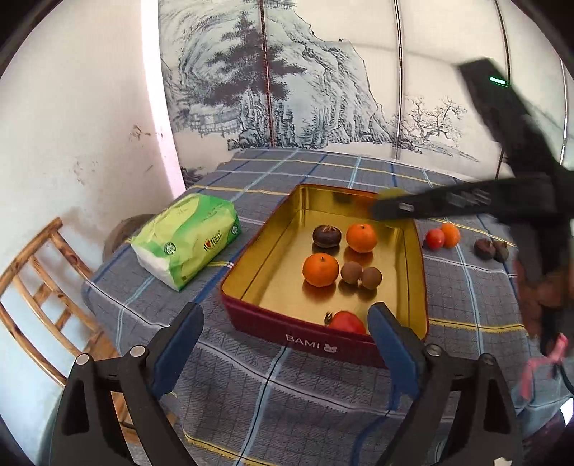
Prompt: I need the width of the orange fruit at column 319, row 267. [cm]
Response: Around 3.8 cm, I'd say.

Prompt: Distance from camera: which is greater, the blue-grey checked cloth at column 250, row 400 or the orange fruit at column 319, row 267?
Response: the orange fruit

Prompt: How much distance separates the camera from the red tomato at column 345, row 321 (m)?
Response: About 0.170 m.

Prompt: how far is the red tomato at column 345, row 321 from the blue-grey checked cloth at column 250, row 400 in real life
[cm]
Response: approx 10.6 cm

